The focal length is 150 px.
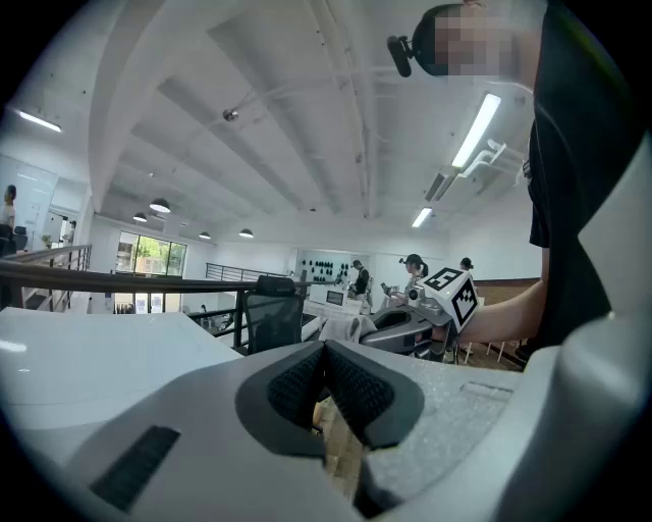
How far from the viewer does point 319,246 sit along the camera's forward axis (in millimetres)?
5432

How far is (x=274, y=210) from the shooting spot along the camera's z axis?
18.841 feet

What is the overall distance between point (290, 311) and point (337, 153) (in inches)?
120.41

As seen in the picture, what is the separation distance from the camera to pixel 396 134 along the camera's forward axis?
195.2 centimetres

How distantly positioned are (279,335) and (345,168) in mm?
3515

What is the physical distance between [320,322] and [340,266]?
116.62 inches

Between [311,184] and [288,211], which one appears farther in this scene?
[288,211]

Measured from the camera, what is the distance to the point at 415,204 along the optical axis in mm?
3905

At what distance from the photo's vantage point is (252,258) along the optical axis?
5.880 metres

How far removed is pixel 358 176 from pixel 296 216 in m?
2.990

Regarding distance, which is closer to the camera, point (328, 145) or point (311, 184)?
point (328, 145)

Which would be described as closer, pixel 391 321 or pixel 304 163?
pixel 391 321

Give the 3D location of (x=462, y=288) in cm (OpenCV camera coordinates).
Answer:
(20.7, 4.2, 18.7)

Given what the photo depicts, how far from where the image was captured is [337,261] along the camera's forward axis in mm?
5816

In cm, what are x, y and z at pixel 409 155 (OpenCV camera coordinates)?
(155.8, -197.5, 234.4)

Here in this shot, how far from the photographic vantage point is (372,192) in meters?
3.627

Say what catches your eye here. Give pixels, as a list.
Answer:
- cloth (341, 327)

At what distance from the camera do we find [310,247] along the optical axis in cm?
550.6
